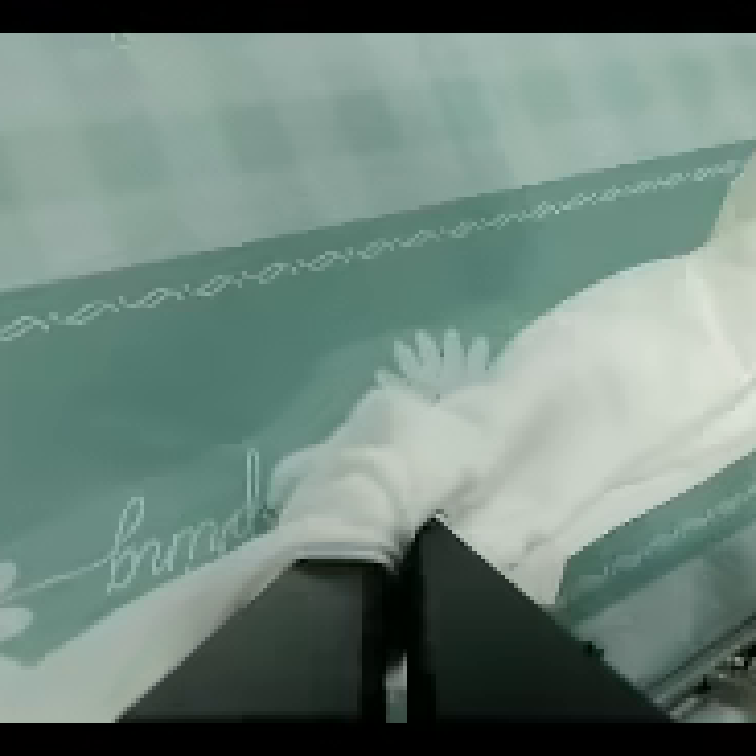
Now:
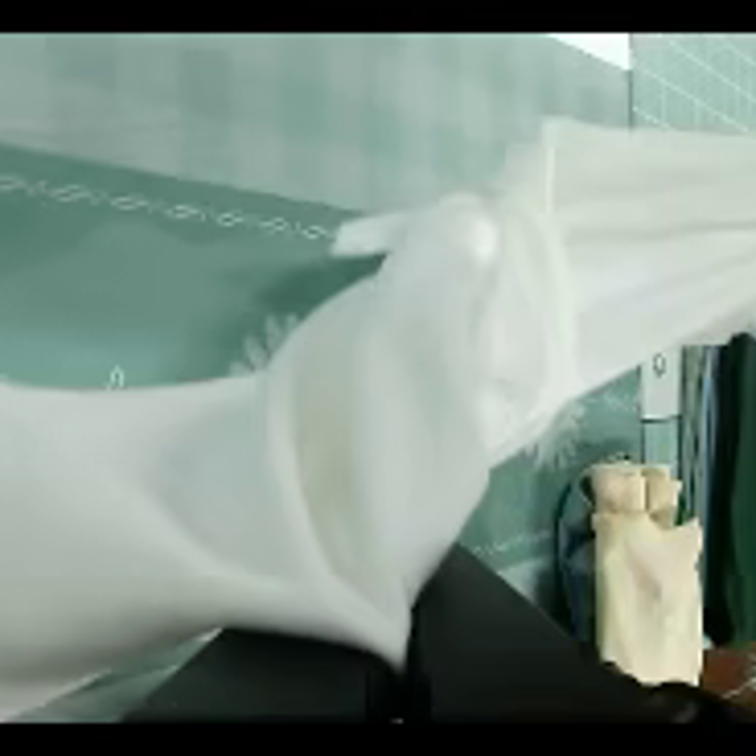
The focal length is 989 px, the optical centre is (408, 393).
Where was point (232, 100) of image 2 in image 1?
[301, 146]
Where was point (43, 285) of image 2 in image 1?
[164, 399]
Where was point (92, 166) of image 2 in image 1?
[179, 268]
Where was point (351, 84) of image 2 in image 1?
[425, 76]
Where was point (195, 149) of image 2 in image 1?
[277, 210]
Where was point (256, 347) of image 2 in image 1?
[402, 379]
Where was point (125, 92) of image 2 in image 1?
[190, 184]
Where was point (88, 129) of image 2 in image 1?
[164, 234]
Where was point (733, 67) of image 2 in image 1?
out of view
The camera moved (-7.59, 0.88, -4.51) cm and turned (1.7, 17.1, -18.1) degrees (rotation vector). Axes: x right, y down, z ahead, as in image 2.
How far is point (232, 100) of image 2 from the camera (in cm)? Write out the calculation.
Same point in image 1: (301, 146)
Lens distortion: small
Corrected for the turn = (301, 146) rotated by (-1.7, -17.1, 18.1) degrees = (76, 91)
Shift in x = 76 - 232 = -156 px
Pixels from centre = 76 - 408 = -332 px
Depth = (focal length × move right - pixels from centre × move ahead) / shift = (989 × (-7.59) - (-332) × (-4.51)) / (-156) = (-7506.51 - 1497.32) / (-156) = -9003.83 / (-156) = 57.7 cm
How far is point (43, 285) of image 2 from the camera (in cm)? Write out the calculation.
Same point in image 1: (164, 399)
Lens distortion: small
Corrected for the turn = (164, 399) rotated by (-1.7, -17.1, 18.1) degrees = (-172, 294)
Shift in x = -172 - 43 = -215 px
Pixels from centre = -172 - 408 = -580 px
Depth = (focal length × move right - pixels from centre × move ahead) / shift = (989 × (-7.59) - (-580) × (-4.51)) / (-215) = (-7506.51 - 2615.8) / (-215) = -10122.31 / (-215) = 47.1 cm
